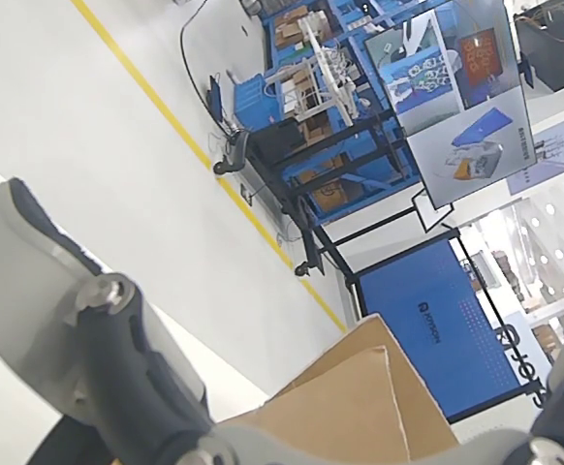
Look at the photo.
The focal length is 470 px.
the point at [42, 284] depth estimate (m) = 0.109
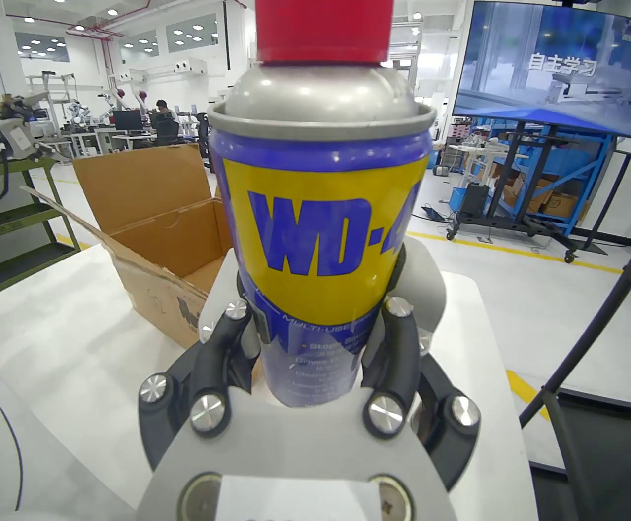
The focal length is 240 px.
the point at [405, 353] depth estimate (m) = 0.071
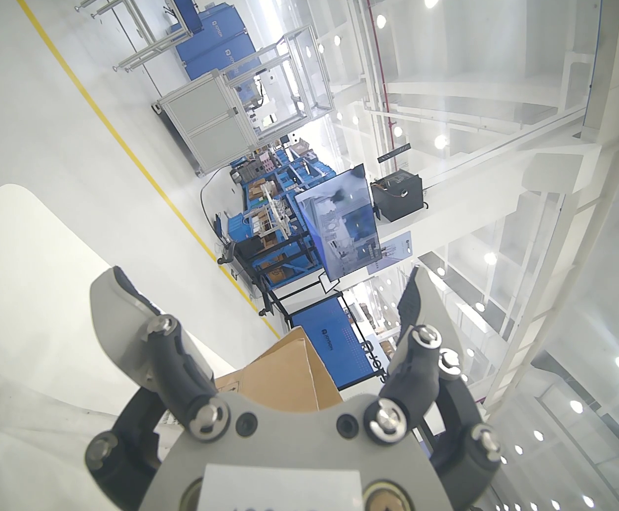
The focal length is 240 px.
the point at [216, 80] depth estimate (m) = 2.382
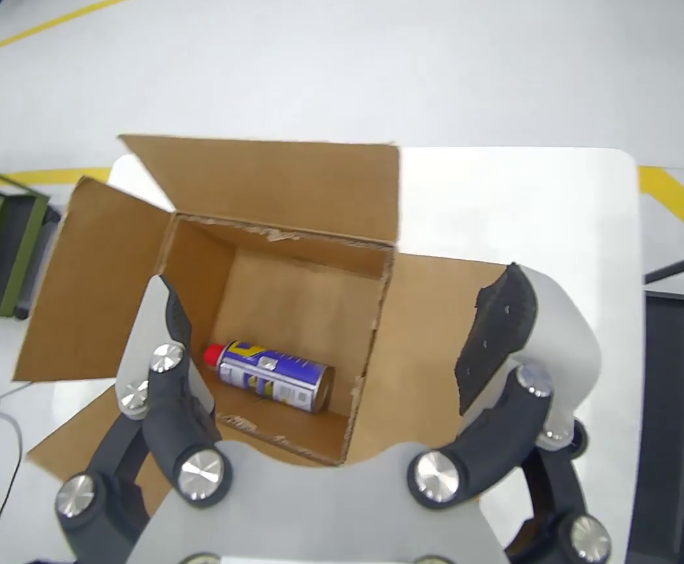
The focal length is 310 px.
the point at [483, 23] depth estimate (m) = 1.212
